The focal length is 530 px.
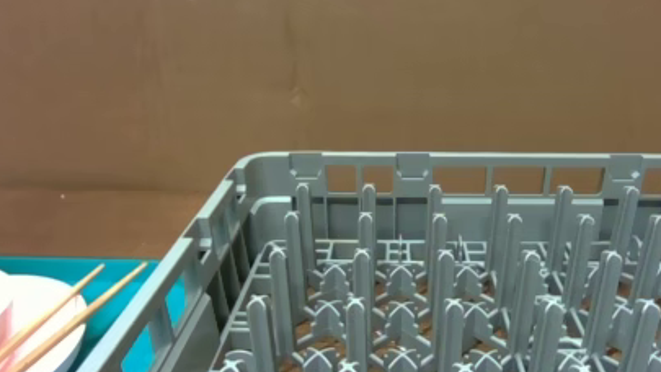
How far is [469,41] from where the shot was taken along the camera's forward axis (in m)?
0.551

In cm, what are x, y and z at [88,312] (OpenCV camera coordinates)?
(-16.8, 8.9, 38.4)

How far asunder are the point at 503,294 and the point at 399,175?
142mm

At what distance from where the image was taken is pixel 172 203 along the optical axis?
641 mm

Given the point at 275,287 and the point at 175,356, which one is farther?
the point at 275,287

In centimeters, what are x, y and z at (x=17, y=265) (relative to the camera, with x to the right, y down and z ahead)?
(-27.5, 7.1, 49.5)

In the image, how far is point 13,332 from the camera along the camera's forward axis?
37.1 centimetres

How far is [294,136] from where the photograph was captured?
621 mm

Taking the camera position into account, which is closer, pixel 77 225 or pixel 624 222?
pixel 624 222

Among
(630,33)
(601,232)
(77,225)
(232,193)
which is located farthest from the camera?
(77,225)

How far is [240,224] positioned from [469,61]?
299 millimetres

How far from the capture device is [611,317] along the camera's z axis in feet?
1.057

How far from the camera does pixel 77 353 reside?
37.1 cm

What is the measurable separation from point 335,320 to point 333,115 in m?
0.291

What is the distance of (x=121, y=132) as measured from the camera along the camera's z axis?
2.153 ft

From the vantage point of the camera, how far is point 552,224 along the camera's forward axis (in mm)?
438

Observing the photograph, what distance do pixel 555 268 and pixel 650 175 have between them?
0.469 feet
